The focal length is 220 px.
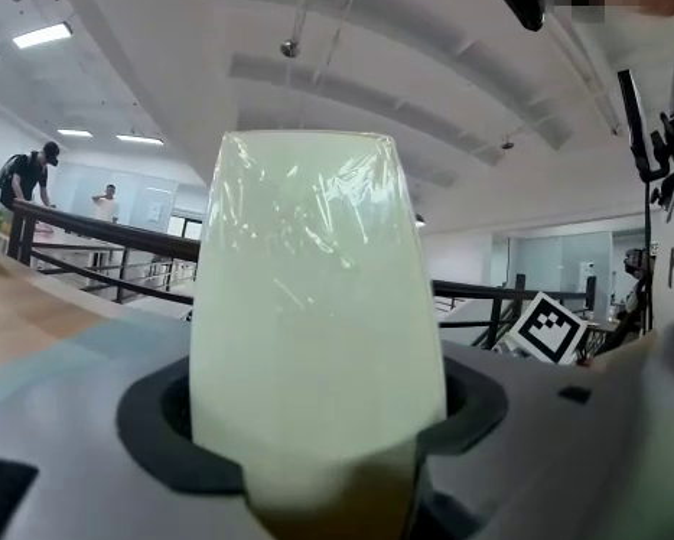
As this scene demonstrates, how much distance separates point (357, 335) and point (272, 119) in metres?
4.943

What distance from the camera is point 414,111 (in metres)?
3.193

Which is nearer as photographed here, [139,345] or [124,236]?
[139,345]

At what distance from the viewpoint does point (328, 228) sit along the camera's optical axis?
0.078m

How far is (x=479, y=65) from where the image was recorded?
1856mm

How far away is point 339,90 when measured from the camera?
2.818 metres

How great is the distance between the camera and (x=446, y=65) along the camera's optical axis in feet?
6.117

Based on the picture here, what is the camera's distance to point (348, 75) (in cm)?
247.9

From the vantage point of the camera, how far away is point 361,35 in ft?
5.439

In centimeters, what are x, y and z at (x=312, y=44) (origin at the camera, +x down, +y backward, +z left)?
(-284.8, -187.1, 25.6)

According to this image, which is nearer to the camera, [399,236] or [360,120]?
[399,236]

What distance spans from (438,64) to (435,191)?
13.864ft

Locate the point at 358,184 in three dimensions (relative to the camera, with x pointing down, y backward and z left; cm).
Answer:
(-3.4, -8.2, -0.9)

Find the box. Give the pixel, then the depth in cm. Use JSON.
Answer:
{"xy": [311, 301], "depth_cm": 7.3}

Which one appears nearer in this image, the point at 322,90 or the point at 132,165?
the point at 322,90

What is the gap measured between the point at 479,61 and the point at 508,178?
3.121m

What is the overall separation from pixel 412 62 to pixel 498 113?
5.700 feet

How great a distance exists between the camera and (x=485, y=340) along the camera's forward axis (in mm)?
1404
